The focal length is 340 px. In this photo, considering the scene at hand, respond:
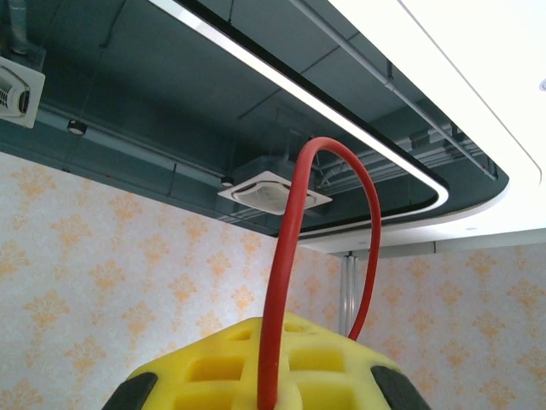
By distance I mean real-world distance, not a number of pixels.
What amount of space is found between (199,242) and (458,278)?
0.57m

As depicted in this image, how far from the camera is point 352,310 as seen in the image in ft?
2.96

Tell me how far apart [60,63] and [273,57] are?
2188 millimetres

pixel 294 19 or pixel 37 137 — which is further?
pixel 37 137

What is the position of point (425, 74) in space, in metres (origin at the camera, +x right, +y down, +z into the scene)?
(0.784, -0.656, 1.670)

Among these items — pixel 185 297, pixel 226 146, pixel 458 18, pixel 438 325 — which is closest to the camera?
pixel 185 297

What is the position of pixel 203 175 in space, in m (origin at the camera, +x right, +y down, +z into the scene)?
(-0.757, -0.350, 3.888)

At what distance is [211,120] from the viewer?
3484 millimetres

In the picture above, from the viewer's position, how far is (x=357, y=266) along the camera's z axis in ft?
3.09

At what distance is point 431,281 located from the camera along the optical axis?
78.3 centimetres

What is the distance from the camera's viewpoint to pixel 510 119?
196.1 centimetres

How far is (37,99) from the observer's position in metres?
2.31

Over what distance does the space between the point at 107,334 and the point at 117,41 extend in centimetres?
273.0

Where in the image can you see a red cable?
(286, 257)

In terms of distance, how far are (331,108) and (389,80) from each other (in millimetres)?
359

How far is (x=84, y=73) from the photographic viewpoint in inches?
116.09

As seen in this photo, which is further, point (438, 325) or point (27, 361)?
point (438, 325)

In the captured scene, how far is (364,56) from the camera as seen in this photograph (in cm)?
177.1
